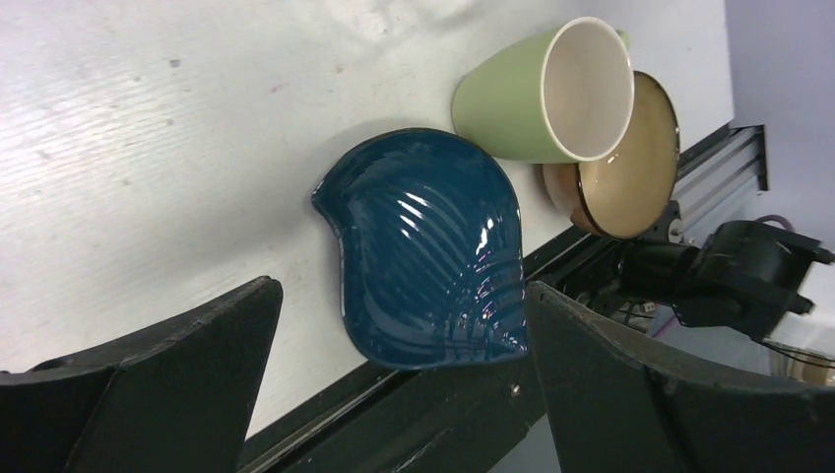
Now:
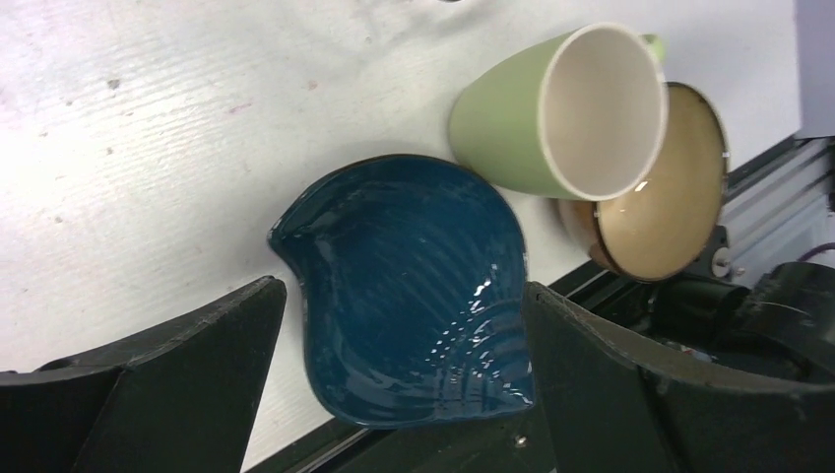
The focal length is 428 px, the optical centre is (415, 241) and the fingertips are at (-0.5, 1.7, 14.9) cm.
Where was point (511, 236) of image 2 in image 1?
[506, 203]
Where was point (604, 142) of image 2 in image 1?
[586, 116]
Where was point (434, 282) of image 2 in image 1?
[443, 244]
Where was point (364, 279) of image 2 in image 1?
[387, 239]
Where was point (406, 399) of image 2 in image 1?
[422, 346]
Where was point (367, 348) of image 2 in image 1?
[389, 301]
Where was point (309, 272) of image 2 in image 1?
[344, 230]
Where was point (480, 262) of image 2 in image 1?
[480, 226]
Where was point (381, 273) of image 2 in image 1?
[400, 234]
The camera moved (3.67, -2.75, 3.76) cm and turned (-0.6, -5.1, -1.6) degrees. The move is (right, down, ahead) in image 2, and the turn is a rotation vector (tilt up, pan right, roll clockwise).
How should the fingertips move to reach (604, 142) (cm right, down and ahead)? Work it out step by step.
In image 1: (586, 116)
Lens distortion: small
Without the rotation = (586, 116) rotated by (0.6, 5.1, 1.6) degrees = (636, 111)
Parallax in x = 636 − 604 = 32 px
Pixels from centre = 636 − 415 = 221 px
Depth = (focal length × move right − pixels from centre × move ahead) ÷ parallax = (428 × 3.67 − 221 × 3.76) ÷ 32 = (1570.76 − 830.96) ÷ 32 = 739.8 ÷ 32 = 23.1 cm
Right of the camera = (x − centre x) × depth ÷ focal length = (604 − 415) × 23.1 ÷ 428 = 10.2 cm
Down from the camera = (y − centre y) × depth ÷ focal length = (142 − 241) × 23.1 ÷ 428 = -5.3 cm
Offset = (right, down, depth) − fingertips = (10.2, -5.3, 23.1) − (-0.5, 1.7, 14.9) = (10.7, -7.0, 8.2) cm
Between the fingers? no
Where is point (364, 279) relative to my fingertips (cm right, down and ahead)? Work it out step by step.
In image 1: (387, 239)
Lens distortion: small
Without the rotation = (387, 239) rotated by (0.6, 5.1, 1.6) degrees = (425, 234)
Parallax in x = 425 − 364 = 61 px
Pixels from centre = 425 − 415 = 10 px
Depth = (focal length × move right − pixels from centre × move ahead) ÷ parallax = (428 × 3.67 − 10 × 3.76) ÷ 61 = (1570.76 − 37.6) ÷ 61 = 1533.16 ÷ 61 = 25.1 cm
Right of the camera = (x − centre x) × depth ÷ focal length = (364 − 415) × 25.1 ÷ 428 = -3.0 cm
Down from the camera = (y − centre y) × depth ÷ focal length = (279 − 241) × 25.1 ÷ 428 = 2.2 cm
Offset = (right, down, depth) − fingertips = (-3.0, 2.2, 25.1) − (-0.5, 1.7, 14.9) = (-2.5, 0.5, 10.2) cm
Between the fingers? no
